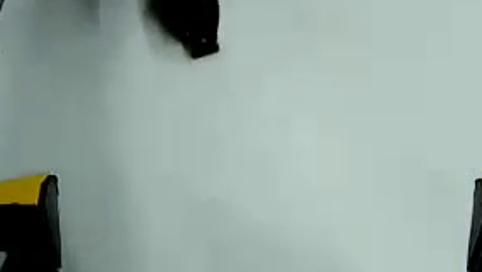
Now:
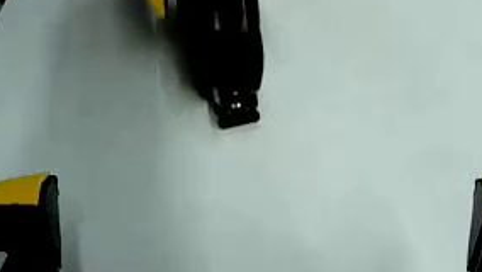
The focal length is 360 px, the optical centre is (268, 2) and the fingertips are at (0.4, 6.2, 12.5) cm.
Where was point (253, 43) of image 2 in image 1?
[212, 3]
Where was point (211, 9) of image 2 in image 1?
out of view
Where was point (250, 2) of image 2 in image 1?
out of view
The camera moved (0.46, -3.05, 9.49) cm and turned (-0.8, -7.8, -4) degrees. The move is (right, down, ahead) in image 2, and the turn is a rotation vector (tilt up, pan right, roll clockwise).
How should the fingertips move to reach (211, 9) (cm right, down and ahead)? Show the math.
Match in image 1: out of view, so can't triangulate
Depth by eye ≈ 18.7 cm
Right of the camera = (x - centre x) × depth / focal length = (211 - 268) × 18.7 / 360 = -3.0 cm
Down from the camera = (y - centre y) × depth / focal length = (9 - 2) × 18.7 / 360 = 0.4 cm
Offset = (right, down, depth) - fingertips = (-3.0, 0.4, 18.7) - (0.4, 6.2, 12.5) = (-3.4, -5.8, 6.2) cm
Between the fingers? no
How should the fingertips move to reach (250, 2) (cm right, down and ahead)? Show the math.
Match in image 1: out of view, so can't triangulate
Depth by eye ≈ 19.0 cm
Right of the camera = (x - centre x) × depth / focal length = (250 - 268) × 19.0 / 360 = -0.9 cm
Down from the camera = (y - centre y) × depth / focal length = (2 - 2) × 19.0 / 360 = 0.0 cm
Offset = (right, down, depth) - fingertips = (-0.9, 0.0, 19.0) - (0.4, 6.2, 12.5) = (-1.3, -6.2, 6.5) cm
Between the fingers? no
